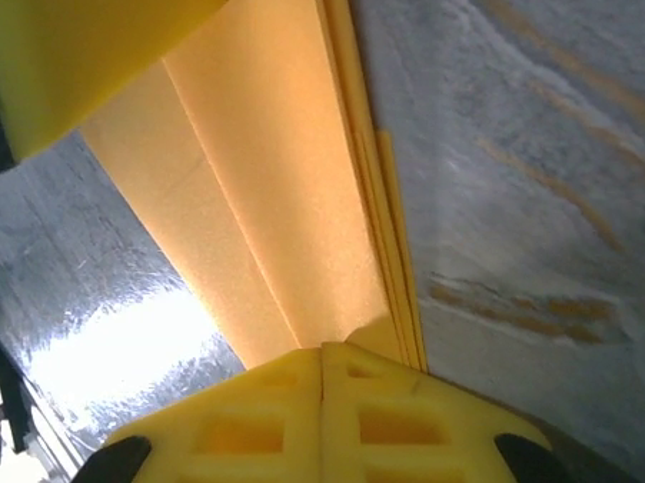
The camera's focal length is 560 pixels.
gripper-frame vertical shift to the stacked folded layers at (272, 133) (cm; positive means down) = -4
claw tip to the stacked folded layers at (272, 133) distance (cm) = 4
